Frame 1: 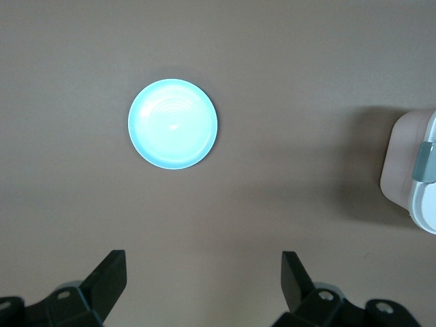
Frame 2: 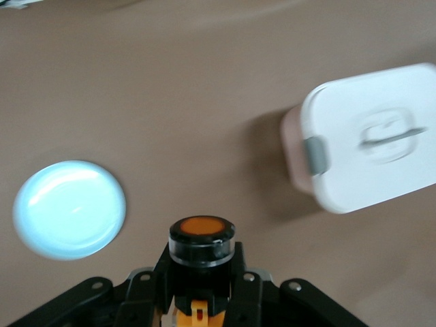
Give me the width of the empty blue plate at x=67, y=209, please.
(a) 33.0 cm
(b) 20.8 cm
(b)
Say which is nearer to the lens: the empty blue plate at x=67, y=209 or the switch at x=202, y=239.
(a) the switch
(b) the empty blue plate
(a)
